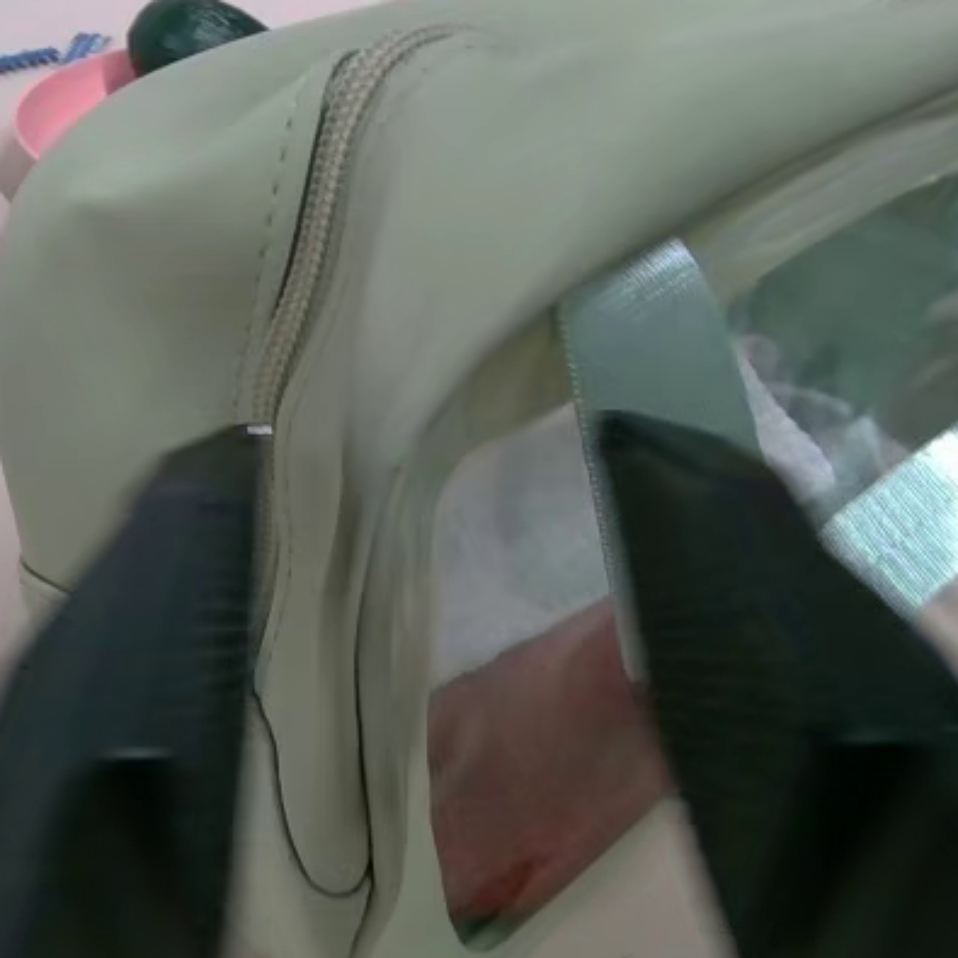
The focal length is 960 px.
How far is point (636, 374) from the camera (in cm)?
11.2
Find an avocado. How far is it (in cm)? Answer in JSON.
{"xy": [173, 27], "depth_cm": 46.5}
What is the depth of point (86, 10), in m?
0.655
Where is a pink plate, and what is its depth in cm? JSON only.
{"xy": [54, 105], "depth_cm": 47.0}
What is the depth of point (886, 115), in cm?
13.6
